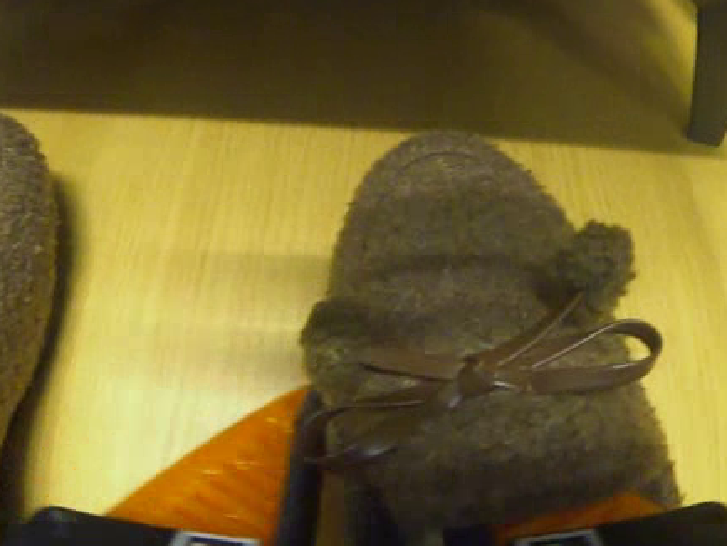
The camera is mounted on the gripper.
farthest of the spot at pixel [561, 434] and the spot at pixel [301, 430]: The spot at pixel [301, 430]
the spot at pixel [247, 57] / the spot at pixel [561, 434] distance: 22 cm
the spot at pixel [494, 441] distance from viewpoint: 10 cm
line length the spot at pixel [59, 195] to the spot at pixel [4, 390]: 10 cm
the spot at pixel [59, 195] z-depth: 19 cm
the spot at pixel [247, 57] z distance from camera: 23 cm
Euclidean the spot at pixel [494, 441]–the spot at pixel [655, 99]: 23 cm
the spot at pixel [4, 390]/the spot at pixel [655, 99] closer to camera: The spot at pixel [4, 390]
